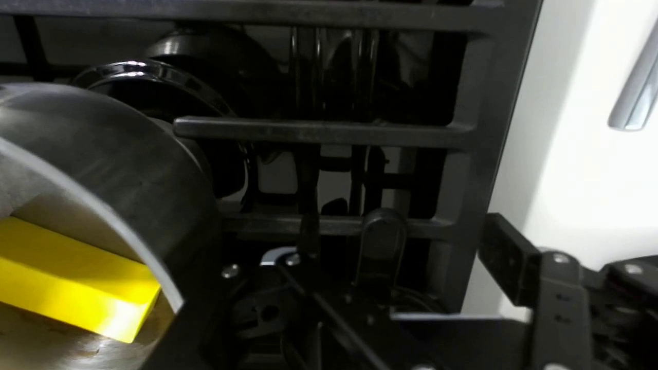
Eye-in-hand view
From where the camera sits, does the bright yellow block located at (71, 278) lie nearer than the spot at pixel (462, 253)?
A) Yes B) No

A

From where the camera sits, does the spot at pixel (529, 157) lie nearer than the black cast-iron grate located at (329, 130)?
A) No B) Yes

A

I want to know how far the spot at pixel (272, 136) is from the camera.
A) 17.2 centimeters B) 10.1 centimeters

A

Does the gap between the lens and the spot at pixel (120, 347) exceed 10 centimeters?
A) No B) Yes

B

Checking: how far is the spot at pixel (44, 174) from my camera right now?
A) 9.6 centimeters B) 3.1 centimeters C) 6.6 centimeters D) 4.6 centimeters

A

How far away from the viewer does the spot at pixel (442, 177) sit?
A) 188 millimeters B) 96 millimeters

A

